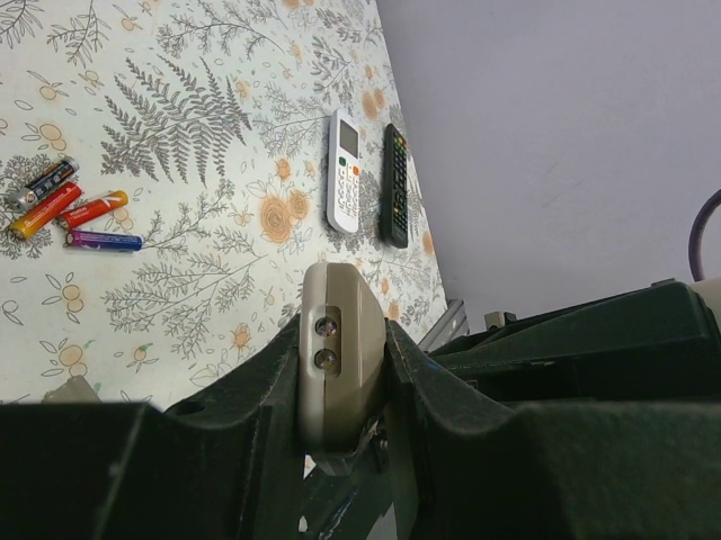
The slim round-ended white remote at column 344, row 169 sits forty-nine centimetres from the camera.
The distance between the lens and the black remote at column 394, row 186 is sixty-one centimetres.
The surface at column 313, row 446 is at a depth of ten centimetres.
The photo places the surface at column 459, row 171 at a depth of seventy-four centimetres.
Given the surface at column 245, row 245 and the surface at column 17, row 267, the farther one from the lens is the surface at column 245, row 245.
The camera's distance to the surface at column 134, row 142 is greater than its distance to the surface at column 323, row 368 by twenty centimetres.
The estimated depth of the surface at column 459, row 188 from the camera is seventy-five centimetres.
